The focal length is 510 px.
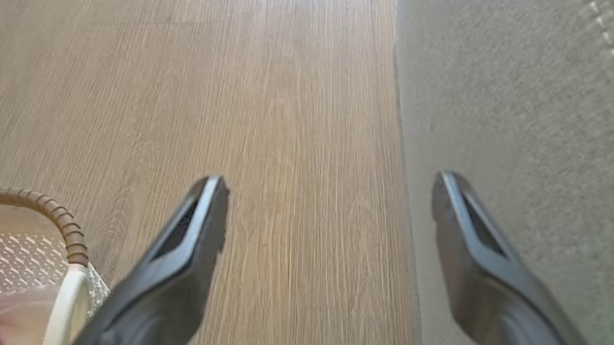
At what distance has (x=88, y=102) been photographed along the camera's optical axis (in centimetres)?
57.3

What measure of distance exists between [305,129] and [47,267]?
0.269 meters

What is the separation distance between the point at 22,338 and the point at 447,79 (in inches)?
14.18

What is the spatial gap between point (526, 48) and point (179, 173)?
0.413 meters

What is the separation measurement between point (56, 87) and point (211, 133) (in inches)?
8.06

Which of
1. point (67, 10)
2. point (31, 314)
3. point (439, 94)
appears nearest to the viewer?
point (439, 94)

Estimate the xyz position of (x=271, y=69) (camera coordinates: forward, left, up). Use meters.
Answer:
(0.579, 0.040, 0.119)

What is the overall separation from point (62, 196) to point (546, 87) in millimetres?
482

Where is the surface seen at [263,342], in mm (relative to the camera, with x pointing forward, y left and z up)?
(433, 34, -136)

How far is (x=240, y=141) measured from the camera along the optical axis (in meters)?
0.531

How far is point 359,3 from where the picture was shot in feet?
2.050

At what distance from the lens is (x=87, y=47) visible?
0.619m

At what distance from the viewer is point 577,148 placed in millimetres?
132

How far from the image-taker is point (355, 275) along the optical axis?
1.487ft

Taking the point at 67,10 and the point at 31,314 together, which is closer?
the point at 31,314

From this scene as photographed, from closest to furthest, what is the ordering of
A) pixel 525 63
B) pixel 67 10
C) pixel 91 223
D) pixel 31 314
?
pixel 525 63
pixel 31 314
pixel 91 223
pixel 67 10

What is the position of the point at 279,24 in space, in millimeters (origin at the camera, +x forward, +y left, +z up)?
(616, 34, 184)

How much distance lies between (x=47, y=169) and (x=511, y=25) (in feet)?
1.629

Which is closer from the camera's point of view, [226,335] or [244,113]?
[226,335]

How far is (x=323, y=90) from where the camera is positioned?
55.8 cm

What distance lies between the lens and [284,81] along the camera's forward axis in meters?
0.568

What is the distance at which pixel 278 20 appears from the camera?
0.617 m

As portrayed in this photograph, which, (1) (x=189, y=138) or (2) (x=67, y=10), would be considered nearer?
(1) (x=189, y=138)
